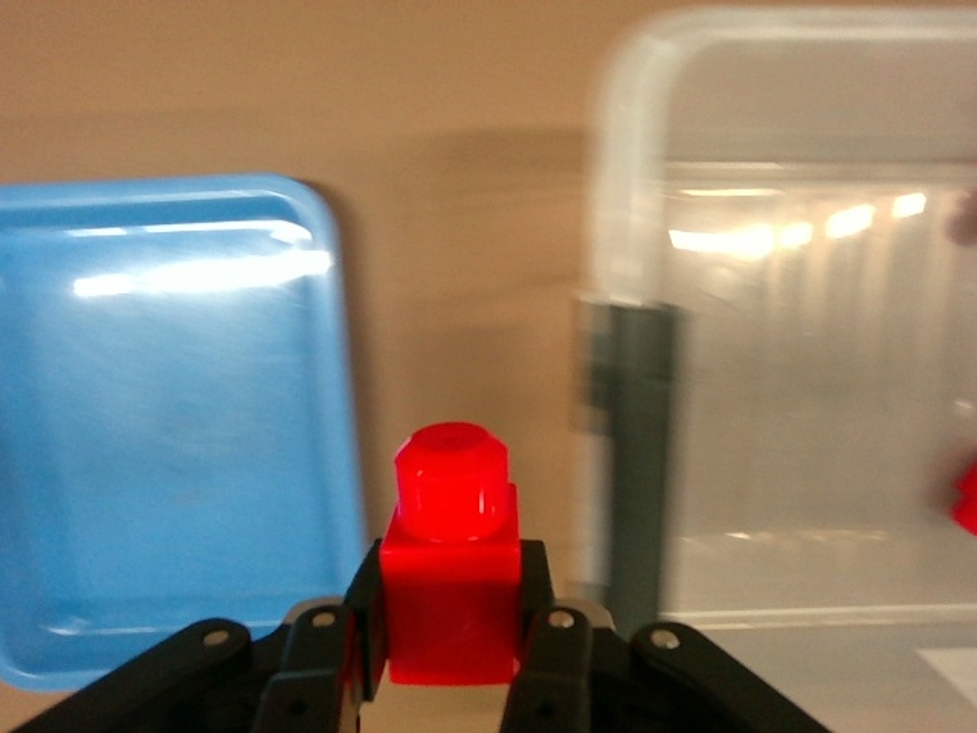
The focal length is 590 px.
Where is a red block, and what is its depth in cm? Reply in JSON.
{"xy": [449, 548], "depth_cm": 12.8}
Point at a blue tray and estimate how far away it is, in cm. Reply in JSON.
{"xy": [180, 480], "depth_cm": 40.7}
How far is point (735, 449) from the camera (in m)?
0.411
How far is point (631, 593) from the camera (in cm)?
24.7
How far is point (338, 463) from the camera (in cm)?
39.1
